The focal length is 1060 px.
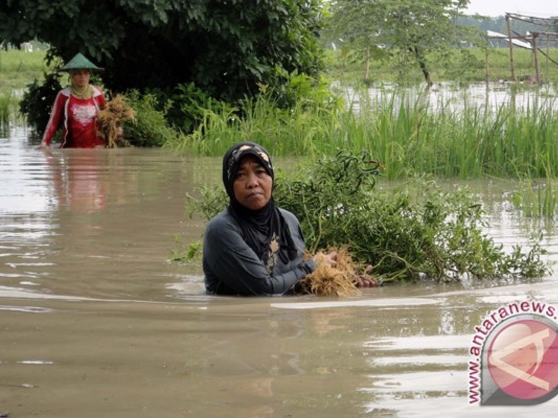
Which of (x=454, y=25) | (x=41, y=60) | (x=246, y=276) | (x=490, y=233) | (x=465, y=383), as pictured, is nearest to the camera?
(x=465, y=383)

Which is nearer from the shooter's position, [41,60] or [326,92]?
[326,92]

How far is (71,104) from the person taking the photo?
42.1 feet

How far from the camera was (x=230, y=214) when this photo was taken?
5370mm

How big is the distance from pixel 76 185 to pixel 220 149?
9.05 ft

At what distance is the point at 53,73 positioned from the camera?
15.6 meters

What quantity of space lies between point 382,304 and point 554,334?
1068mm

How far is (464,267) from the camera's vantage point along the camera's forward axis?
586 cm

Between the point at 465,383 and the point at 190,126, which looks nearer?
the point at 465,383

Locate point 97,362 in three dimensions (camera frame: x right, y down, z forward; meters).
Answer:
(-0.66, 0.56, 3.86)

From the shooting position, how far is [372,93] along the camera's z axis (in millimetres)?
21679

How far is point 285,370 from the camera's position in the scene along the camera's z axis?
3783 mm

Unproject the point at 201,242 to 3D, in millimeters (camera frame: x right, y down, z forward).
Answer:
(-478, 207, 6494)

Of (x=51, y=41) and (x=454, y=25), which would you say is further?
(x=454, y=25)

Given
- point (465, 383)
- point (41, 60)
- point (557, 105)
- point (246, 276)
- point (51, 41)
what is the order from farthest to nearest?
point (41, 60) → point (51, 41) → point (557, 105) → point (246, 276) → point (465, 383)

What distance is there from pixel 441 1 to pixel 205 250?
18.8 m

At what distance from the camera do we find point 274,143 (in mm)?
12133

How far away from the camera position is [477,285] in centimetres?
577

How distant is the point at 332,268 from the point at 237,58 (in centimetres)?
890

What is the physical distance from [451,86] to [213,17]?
3543 millimetres

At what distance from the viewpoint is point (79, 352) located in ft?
13.1

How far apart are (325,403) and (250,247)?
199 centimetres

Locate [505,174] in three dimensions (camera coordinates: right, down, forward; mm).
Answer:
(2205, -333, 10305)
